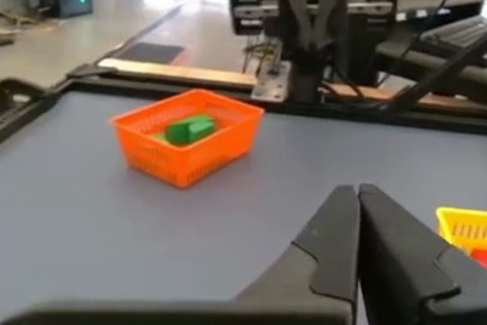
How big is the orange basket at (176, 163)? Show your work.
Real size ≈ 17.3 cm
Edge pixels: (126, 161), (263, 111)
Size in pixels = √((263 - 126)² + (161 - 111)²) = 146 px
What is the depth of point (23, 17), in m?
4.01
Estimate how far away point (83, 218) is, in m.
0.45
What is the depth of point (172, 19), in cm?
447.5
